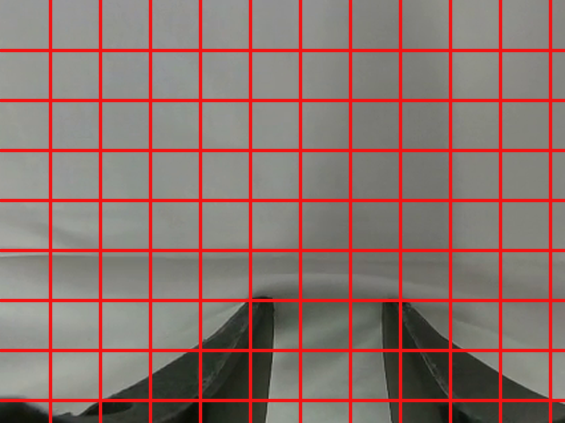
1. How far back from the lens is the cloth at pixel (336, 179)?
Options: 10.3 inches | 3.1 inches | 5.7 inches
5.7 inches
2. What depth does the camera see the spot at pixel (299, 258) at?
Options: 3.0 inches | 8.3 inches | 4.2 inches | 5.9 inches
5.9 inches
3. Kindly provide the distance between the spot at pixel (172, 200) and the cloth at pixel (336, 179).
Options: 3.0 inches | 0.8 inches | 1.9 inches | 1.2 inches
1.9 inches
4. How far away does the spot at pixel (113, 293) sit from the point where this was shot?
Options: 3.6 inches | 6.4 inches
6.4 inches
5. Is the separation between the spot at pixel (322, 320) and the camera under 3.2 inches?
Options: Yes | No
No
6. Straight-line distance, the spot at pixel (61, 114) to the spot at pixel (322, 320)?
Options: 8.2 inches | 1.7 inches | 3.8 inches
3.8 inches
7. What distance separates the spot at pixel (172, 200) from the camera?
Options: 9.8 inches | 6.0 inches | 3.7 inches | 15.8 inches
6.0 inches
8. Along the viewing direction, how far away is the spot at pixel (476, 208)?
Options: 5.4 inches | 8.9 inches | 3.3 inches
5.4 inches
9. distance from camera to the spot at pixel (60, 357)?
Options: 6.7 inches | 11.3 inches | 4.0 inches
6.7 inches
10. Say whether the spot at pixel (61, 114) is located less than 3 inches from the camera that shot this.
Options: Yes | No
No
